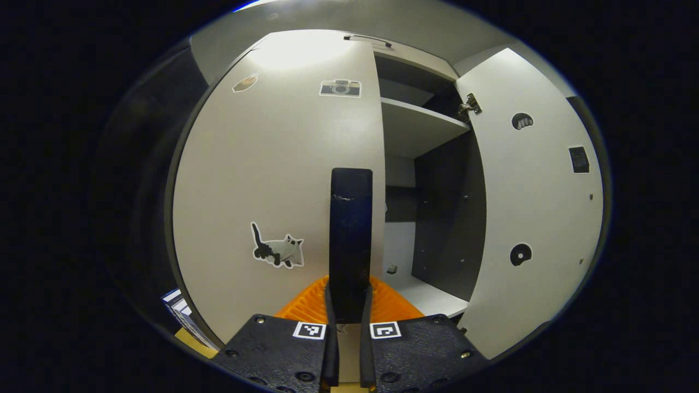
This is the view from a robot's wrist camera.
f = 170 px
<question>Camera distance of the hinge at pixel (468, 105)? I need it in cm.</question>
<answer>around 25.1 cm</answer>
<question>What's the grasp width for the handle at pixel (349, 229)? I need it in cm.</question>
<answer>around 3.2 cm</answer>
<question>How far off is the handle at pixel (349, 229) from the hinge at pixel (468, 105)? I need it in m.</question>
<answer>around 0.376 m</answer>
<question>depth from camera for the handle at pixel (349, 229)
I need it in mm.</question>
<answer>around 130 mm</answer>
